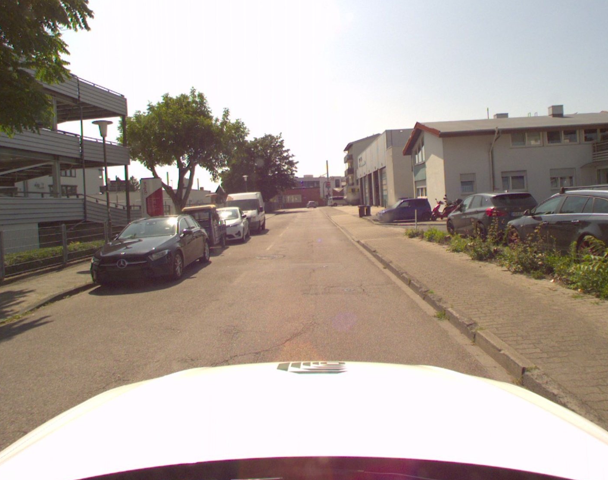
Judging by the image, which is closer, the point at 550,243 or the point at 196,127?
the point at 550,243

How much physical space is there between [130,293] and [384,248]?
24.0 ft

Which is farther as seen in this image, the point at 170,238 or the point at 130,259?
the point at 170,238

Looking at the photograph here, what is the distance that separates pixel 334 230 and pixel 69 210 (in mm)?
13337

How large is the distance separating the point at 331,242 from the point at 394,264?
763 centimetres

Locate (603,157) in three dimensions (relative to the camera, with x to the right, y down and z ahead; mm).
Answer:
(18790, -5136, 25775)

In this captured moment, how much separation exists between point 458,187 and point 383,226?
22.9ft

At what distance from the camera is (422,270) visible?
8.36m

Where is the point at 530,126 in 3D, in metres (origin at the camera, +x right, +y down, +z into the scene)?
(14.19, -7.02, 25.55)

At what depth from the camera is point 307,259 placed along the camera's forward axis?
1164cm

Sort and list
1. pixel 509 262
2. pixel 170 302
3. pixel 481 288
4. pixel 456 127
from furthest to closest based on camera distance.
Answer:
pixel 456 127
pixel 509 262
pixel 170 302
pixel 481 288

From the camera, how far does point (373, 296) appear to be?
22.1 feet

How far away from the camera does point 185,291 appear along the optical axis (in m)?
7.83

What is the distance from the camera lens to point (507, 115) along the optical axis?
101 feet

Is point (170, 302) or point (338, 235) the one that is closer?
point (170, 302)

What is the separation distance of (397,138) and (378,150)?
5966 millimetres

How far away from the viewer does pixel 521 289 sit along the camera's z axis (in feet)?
20.0

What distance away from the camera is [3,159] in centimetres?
2047

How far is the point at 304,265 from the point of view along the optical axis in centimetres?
1036

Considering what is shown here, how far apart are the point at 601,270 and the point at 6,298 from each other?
9.64m

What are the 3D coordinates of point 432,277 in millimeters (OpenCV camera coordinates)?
(2258, 635, 7377)

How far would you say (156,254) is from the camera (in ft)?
29.4

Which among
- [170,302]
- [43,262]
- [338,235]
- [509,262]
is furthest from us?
[338,235]
